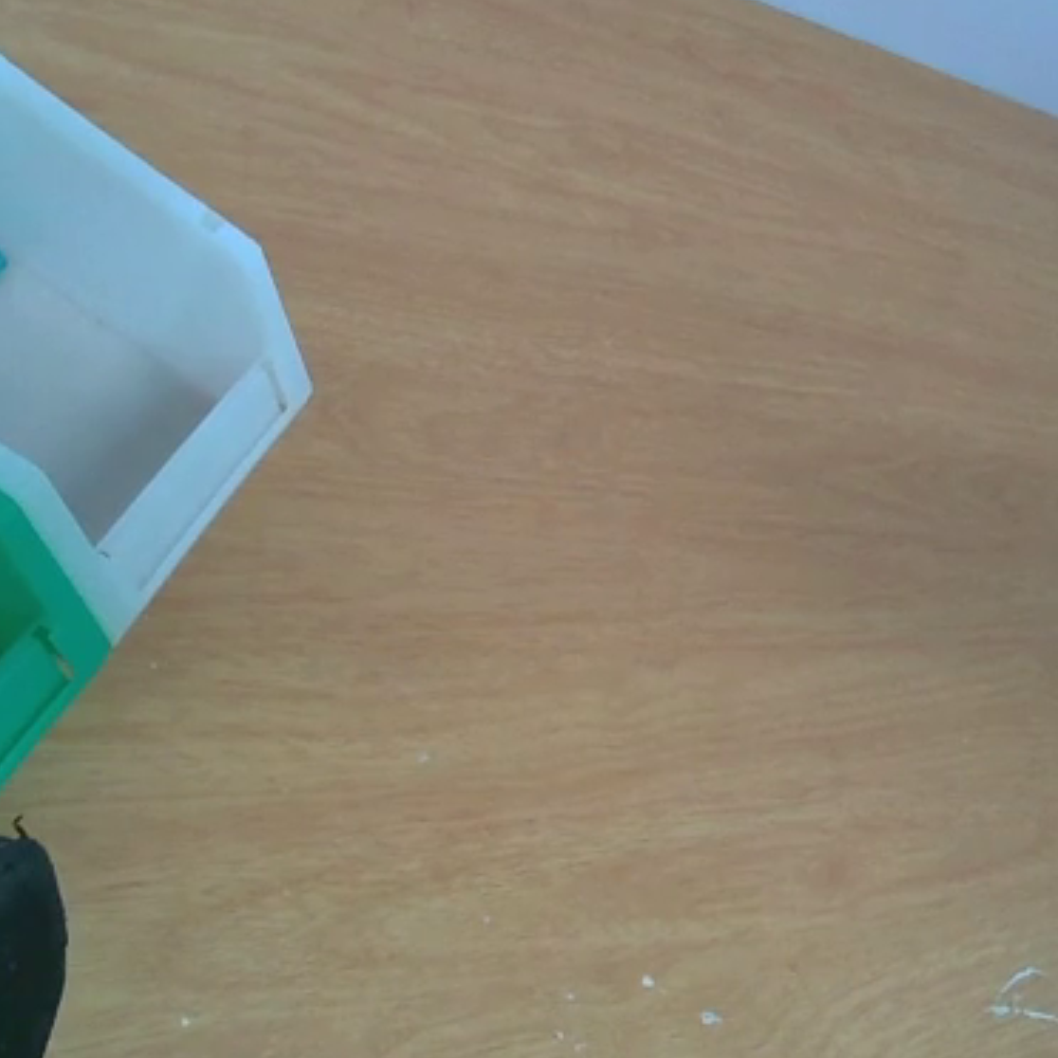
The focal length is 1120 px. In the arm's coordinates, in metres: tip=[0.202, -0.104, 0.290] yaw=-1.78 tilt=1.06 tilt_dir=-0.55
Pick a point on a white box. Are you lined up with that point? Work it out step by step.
White box: at (115, 382)
Going straight down, the gripper lands at: (60, 1051)
Offset right in the image ~ -0.030 m (measured parallel to the ground, though from here the point appears right of the landing spot)
Offset up in the image ~ 0.217 m
Image right, in the arm's axes = (cos(yaw), sin(yaw)) = (cos(-1.78), sin(-1.78)) = (-0.208, -0.978)
Image up, in the arm's axes = (-sin(yaw), cos(yaw)) = (0.978, -0.208)
Move = offset right * image right + offset up * image up = -0.030 * (-0.208, -0.978) + 0.217 * (0.978, -0.208) = (0.218, -0.016) m
Target = tip + move = (0.202, -0.104) + (0.218, -0.016) = (0.420, -0.120) m
Distance to move = sqrt(0.218**2 + (-0.016)**2) = 0.219 m
Lined up (within 0.02 m)? 0.219 >= 0.02, so no
